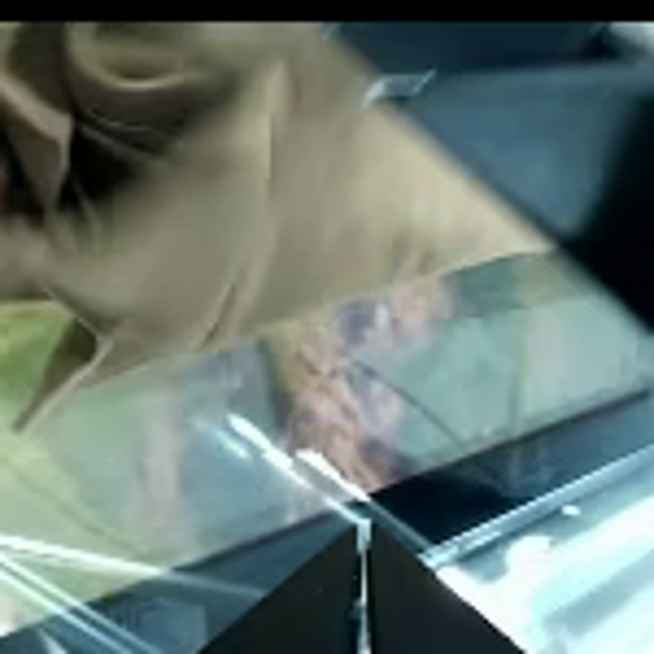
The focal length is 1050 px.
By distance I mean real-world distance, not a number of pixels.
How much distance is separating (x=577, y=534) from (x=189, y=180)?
0.348 meters

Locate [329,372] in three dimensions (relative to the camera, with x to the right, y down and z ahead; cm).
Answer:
(0.1, 1.9, 44.0)

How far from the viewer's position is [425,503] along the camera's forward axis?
0.507 metres

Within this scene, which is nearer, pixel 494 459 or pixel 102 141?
pixel 102 141

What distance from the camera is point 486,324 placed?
0.514m

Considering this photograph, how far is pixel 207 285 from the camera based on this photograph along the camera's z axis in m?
0.376

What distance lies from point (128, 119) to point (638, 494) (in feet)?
1.436

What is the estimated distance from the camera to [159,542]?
391 mm

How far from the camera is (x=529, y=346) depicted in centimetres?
54.2

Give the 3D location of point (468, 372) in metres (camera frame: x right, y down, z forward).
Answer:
(0.069, 0.022, 0.512)

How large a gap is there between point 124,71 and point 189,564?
18.5cm

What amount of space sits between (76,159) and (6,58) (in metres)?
0.038

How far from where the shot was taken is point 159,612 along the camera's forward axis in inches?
15.59

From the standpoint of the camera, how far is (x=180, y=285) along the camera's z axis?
1.207 feet

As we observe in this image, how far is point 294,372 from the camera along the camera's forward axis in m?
0.426

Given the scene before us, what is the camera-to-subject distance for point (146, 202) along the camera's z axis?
1.163ft

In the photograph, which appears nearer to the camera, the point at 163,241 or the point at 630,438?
the point at 163,241

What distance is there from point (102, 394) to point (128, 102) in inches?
3.85

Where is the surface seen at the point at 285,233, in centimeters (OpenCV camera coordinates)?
(-1.6, -3.5, 40.0)

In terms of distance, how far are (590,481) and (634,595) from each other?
0.340ft

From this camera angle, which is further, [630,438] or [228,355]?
[630,438]
